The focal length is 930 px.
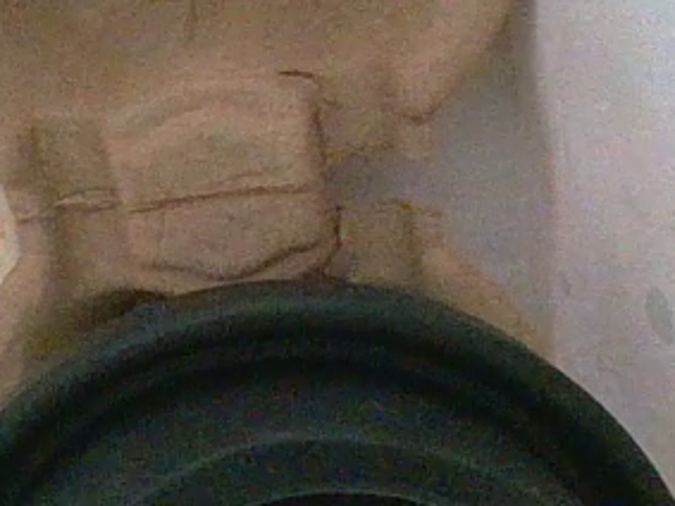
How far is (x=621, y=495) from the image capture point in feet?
0.299

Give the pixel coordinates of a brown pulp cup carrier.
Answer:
(170,10)

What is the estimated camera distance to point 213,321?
8.1 cm

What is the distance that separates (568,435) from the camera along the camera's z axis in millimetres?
89

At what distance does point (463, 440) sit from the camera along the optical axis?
0.247 ft

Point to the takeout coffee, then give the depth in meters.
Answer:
(289,488), 0.070 meters

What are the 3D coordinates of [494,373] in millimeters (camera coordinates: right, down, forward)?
(14, 11, 86)

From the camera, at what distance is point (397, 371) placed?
0.084 metres

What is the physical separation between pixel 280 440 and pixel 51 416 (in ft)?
0.081

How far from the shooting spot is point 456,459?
2.85 inches

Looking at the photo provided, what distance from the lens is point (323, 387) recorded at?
78 millimetres

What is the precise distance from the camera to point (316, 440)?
0.070 meters

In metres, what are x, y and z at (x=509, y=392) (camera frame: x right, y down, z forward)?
(0.016, 0.013, 0.087)
